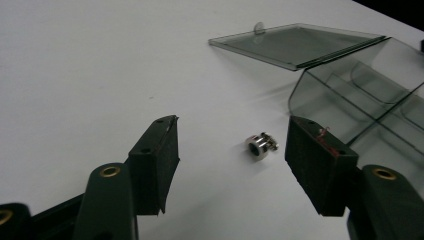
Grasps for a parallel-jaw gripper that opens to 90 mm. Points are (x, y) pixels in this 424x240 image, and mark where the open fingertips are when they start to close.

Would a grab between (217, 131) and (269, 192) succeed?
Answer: No

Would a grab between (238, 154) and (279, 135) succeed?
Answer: Yes

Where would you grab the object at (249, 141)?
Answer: [[235, 122], [288, 176]]

